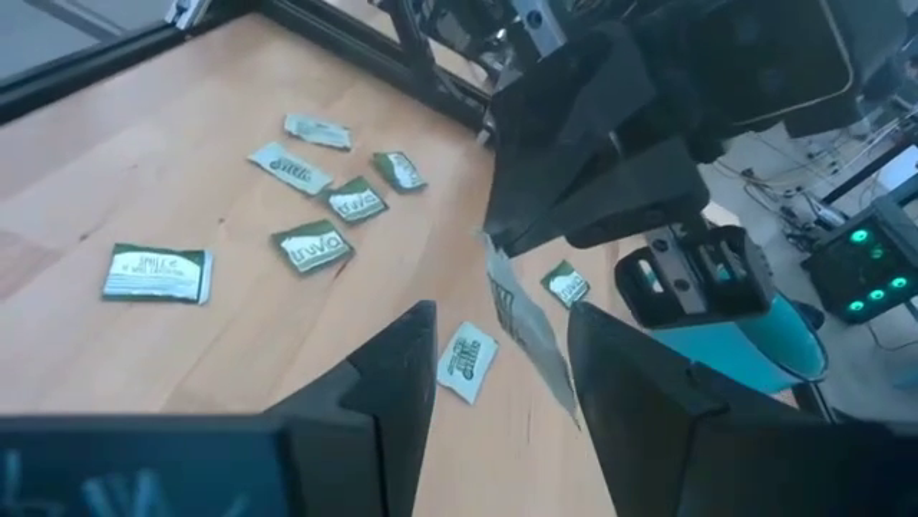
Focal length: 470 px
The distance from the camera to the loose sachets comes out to 13.3 inches.
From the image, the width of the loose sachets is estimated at 1.8 inches.
